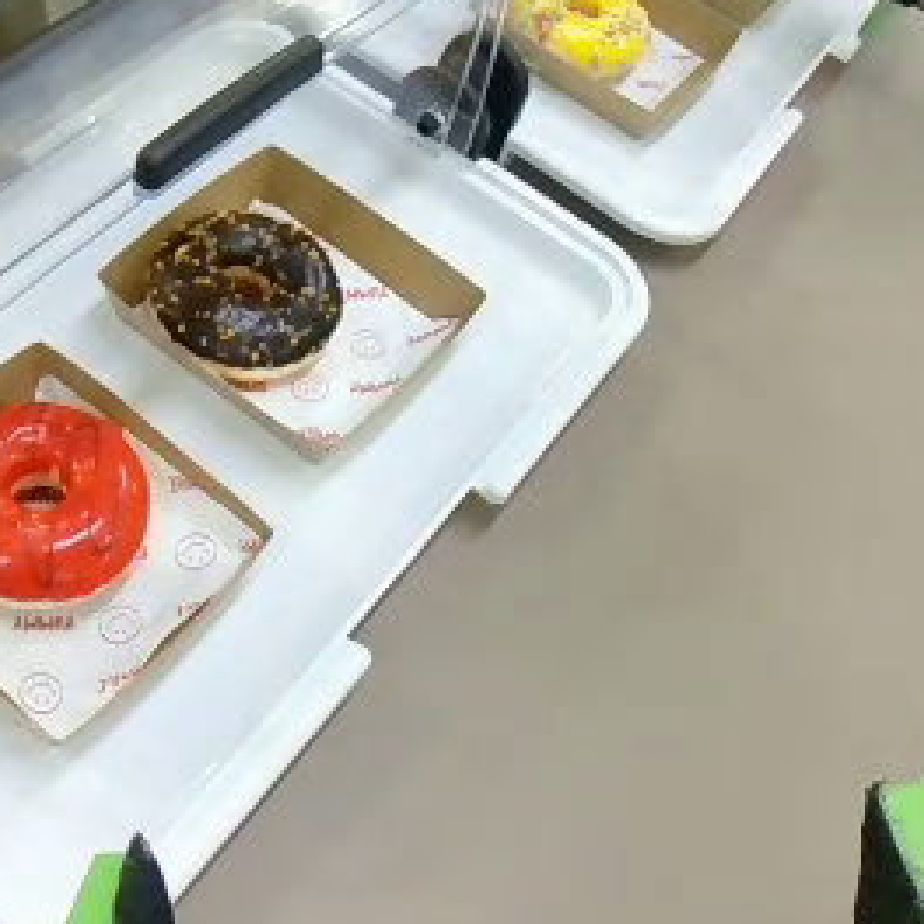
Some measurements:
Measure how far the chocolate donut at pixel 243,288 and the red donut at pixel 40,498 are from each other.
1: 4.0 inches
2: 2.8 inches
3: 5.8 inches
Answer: 3: 5.8 inches
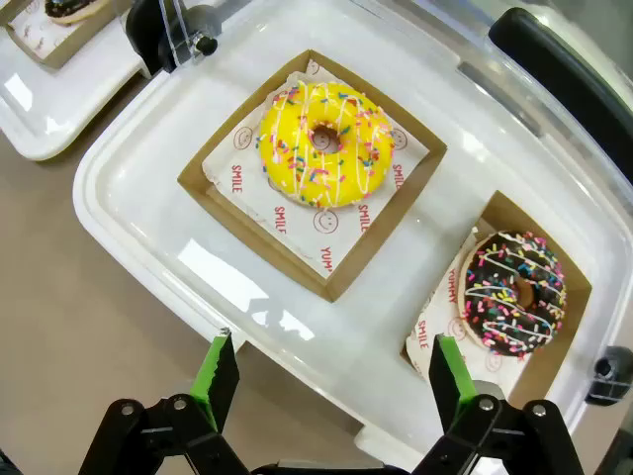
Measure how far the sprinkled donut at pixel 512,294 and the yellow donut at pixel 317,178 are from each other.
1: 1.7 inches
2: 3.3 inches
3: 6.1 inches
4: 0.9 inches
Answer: 3: 6.1 inches
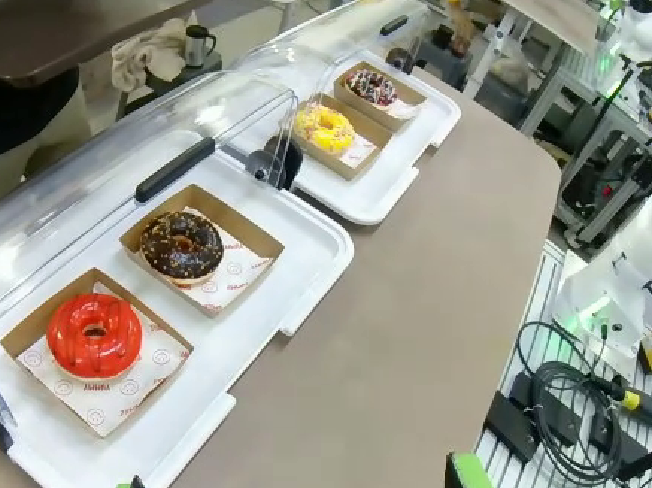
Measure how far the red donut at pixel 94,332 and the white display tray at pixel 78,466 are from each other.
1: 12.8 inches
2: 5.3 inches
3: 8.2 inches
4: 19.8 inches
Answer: 2: 5.3 inches
